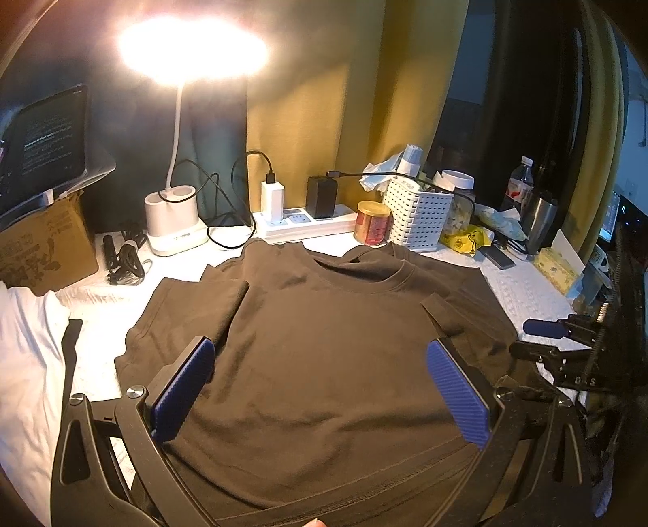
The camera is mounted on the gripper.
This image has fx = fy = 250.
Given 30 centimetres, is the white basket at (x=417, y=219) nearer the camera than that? No
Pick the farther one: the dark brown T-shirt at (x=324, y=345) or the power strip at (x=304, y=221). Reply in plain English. The power strip lies farther out.
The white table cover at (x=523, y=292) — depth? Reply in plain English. Roughly 35.5 centimetres.
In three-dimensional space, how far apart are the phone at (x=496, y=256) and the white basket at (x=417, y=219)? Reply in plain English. Just about 22.6 centimetres.
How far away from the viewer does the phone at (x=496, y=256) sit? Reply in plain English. I'd say 43.3 centimetres.
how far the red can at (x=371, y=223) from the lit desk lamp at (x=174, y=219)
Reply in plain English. The distance is about 32.3 centimetres.
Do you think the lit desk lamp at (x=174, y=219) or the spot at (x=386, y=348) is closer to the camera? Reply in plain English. The spot at (x=386, y=348).
